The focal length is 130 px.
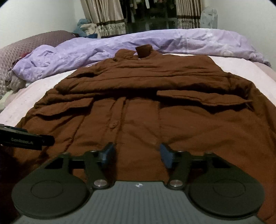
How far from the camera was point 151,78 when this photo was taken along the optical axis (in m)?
0.232

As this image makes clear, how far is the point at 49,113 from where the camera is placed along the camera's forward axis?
8.68 inches

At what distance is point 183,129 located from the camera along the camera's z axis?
15.9cm

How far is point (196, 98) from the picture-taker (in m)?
0.185

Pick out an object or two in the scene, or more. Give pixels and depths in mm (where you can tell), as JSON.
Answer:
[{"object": "chest", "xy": [147, 77], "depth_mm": 239}, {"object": "crumpled lilac duvet", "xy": [172, 41], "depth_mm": 503}, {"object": "brown quilted pillow", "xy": [34, 41]}]

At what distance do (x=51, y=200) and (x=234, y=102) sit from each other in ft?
0.802

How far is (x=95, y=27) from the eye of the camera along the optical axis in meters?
1.956

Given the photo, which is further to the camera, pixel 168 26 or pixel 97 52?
pixel 168 26

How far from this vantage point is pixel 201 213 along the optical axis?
3.5 centimetres

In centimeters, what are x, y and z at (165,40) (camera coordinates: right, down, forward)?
(12.3, -34.2, 51.4)

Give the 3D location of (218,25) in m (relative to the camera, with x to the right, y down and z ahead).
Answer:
(1.415, -1.573, 1.532)

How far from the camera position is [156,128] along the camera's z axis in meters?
0.167

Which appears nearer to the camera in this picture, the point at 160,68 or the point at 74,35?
the point at 160,68

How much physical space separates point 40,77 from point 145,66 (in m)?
0.754

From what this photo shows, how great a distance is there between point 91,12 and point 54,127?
2825 mm

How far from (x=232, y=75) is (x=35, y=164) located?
0.396 meters

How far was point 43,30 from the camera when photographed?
128.9 cm

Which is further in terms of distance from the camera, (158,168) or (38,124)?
(38,124)
